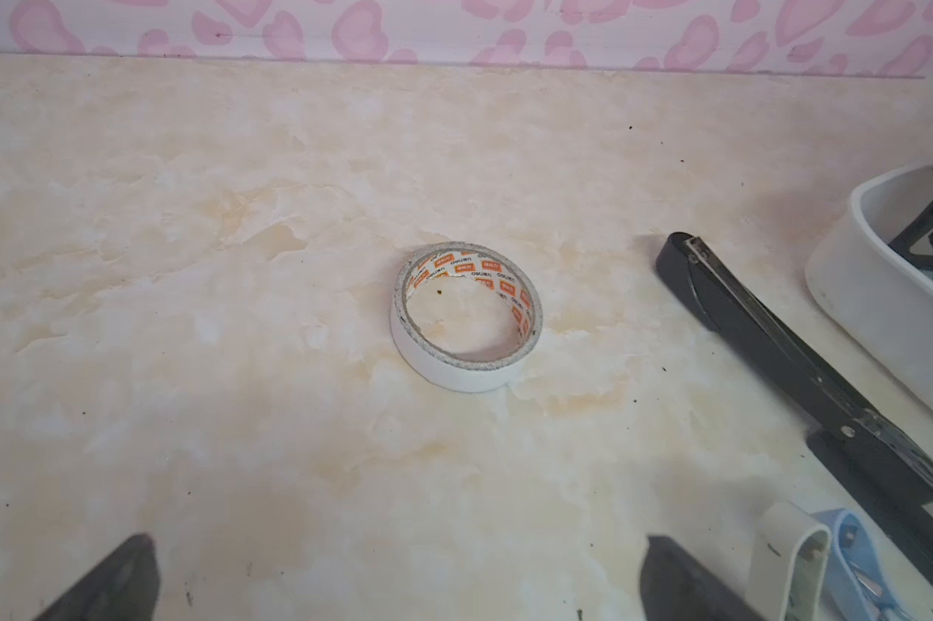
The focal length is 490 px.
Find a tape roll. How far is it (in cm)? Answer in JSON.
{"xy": [449, 259], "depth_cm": 32.8}
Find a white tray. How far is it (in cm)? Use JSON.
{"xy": [885, 308], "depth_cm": 31.0}
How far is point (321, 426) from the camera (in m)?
0.270
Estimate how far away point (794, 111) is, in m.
0.516
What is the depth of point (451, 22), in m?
0.510
